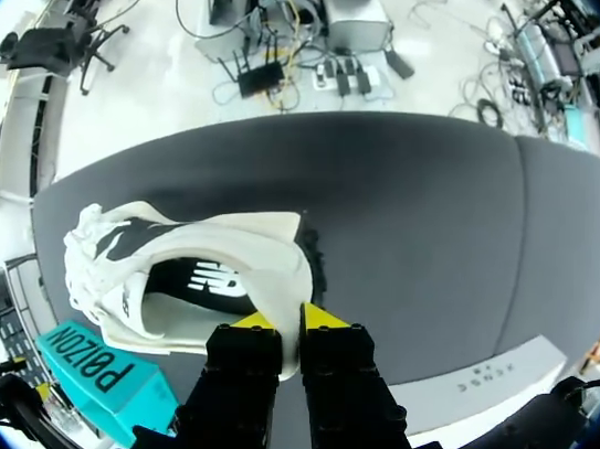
Of point x=461, y=205 and point x=375, y=41, which is a longer way from the camera?
A. point x=461, y=205 B. point x=375, y=41
Answer: B. point x=375, y=41
Tell me the distance from the viewpoint to point x=458, y=65.
A. 43.7 centimetres B. 80.0 centimetres
Answer: B. 80.0 centimetres
Guess how far point x=344, y=238 is from the lens.
A. 45.6 centimetres B. 25.6 centimetres C. 14.4 centimetres D. 8.0 centimetres
Answer: B. 25.6 centimetres
